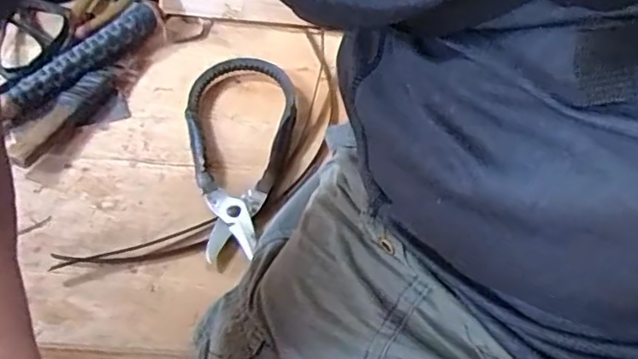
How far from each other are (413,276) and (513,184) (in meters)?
0.116

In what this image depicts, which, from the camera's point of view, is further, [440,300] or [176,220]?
[176,220]

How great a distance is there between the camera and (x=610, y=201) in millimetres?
197

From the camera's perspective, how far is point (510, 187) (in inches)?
8.30

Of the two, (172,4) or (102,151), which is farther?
(172,4)

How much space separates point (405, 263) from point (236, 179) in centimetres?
22.2

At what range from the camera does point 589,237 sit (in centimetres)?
20.2

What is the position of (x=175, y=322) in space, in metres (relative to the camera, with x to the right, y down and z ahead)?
(-0.103, 0.103, 0.426)

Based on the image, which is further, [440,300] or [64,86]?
[64,86]

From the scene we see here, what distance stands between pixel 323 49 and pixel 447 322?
0.352m

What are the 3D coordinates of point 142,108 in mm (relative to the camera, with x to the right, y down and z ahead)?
(-165, -67, 552)

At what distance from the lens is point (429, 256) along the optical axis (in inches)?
11.86

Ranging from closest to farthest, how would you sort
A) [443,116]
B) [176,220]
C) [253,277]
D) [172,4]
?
[443,116] < [253,277] < [176,220] < [172,4]

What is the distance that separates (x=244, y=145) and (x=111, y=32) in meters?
0.179

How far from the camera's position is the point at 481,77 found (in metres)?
0.212

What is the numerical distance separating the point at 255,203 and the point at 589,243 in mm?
313

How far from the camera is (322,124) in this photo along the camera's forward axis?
55.4 cm

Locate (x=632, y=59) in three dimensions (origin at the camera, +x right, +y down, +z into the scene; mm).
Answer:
(100, -38, 189)

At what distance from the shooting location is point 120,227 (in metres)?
0.468

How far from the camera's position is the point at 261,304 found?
34.2 centimetres

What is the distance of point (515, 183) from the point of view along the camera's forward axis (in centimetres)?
21.0

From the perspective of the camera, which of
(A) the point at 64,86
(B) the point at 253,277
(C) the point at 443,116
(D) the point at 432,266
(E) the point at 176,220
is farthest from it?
(A) the point at 64,86

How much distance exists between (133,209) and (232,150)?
3.87 inches
